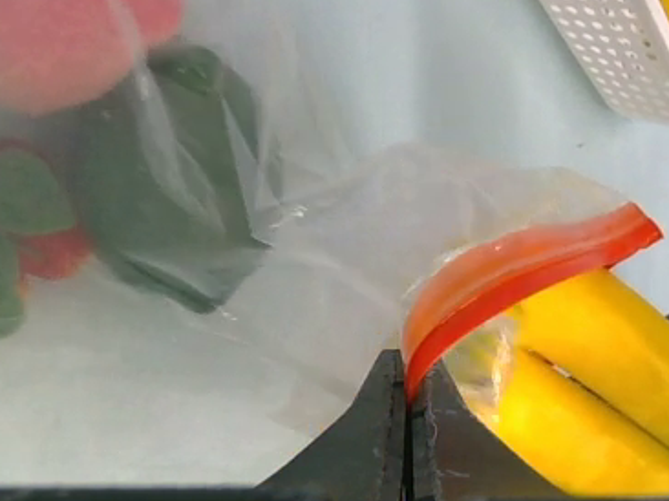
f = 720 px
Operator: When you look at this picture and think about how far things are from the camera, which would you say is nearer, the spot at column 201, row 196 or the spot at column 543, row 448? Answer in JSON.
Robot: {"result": "spot at column 543, row 448"}
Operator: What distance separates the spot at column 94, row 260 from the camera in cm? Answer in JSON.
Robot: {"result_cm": 27.0}
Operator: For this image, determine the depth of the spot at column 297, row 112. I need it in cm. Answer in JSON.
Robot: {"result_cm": 31.5}
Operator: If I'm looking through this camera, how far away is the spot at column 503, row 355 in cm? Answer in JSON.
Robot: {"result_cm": 18.7}
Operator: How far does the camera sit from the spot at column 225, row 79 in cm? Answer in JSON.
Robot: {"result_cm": 29.1}
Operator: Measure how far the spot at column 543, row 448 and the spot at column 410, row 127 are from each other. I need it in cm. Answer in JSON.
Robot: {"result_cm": 19.8}
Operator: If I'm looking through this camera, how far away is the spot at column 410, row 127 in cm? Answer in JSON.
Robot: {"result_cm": 35.9}
